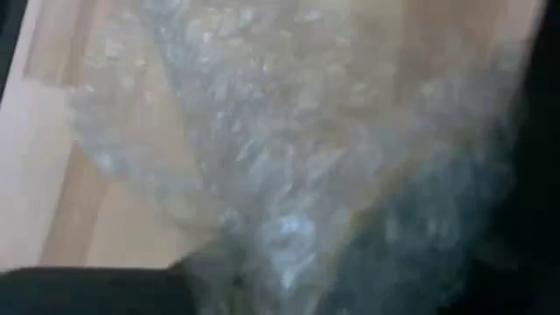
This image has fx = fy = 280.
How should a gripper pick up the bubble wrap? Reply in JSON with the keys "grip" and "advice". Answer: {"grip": "gentle", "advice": "Pinch a loose fold and lift slowly so the bubbles don't pop."}
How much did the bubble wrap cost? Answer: I can't tell the bubble wrap's cost from the photo.
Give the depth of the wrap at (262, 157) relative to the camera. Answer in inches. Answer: 5.6 inches
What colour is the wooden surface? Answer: Light brown
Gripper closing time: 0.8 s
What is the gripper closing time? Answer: 0.8 s
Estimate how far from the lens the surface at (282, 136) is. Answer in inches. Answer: 5.7 inches
